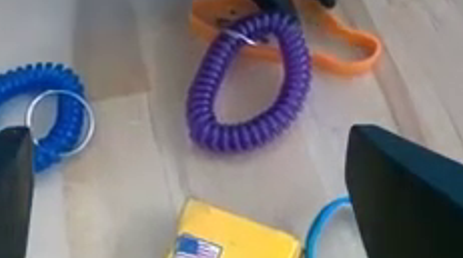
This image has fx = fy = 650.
If the blue coil seen at (45, 77) were nudged slightly to the left from the camera's view, would the blue coil seen at (45, 77) and the purple coil seen at (219, 137) end up further apart or closer together? Format: JSON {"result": "further apart"}
To move the blue coil seen at (45, 77) toward the middle of the image, do I slide it left or right? Format: JSON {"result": "right"}
A curtain is raised over the photo from its bottom edge. Which of the purple coil seen at (219, 137) or the blue coil seen at (45, 77) gets covered first? Format: JSON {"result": "the purple coil"}
